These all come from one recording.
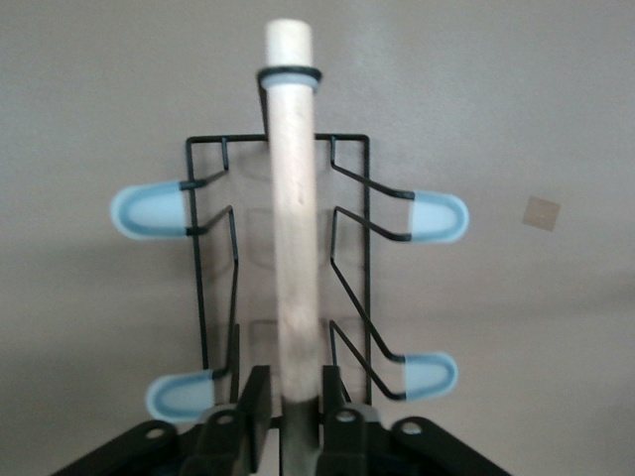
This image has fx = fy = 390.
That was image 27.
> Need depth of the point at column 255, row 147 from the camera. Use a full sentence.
The distance from the camera to the point at column 255, row 147 is 290 mm.
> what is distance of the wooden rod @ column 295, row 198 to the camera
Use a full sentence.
The z-distance from the camera to the wooden rod @ column 295, row 198 is 128 mm.
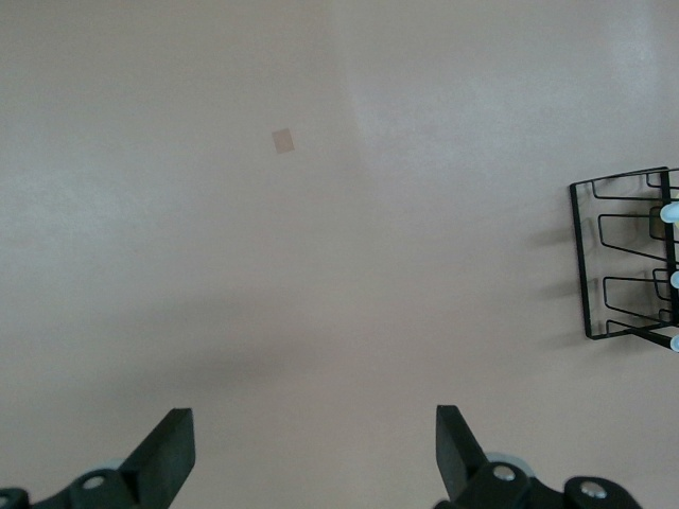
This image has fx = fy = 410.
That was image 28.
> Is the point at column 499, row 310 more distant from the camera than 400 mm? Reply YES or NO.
YES
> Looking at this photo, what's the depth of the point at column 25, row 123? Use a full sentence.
The distance between the lens and the point at column 25, row 123 is 545 mm.
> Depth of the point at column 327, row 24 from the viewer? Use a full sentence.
The distance between the camera and the point at column 327, row 24 comes out to 539 mm.
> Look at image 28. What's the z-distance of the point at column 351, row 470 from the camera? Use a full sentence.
The point at column 351, row 470 is at a depth of 616 mm.
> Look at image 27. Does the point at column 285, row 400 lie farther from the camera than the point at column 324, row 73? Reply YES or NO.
NO
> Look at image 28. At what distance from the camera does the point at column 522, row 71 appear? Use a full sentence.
The z-distance from the camera to the point at column 522, row 71 is 552 mm.
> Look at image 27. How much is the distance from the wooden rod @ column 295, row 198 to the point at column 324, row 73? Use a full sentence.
Going straight from the wooden rod @ column 295, row 198 to the point at column 324, row 73 covers 196 mm.
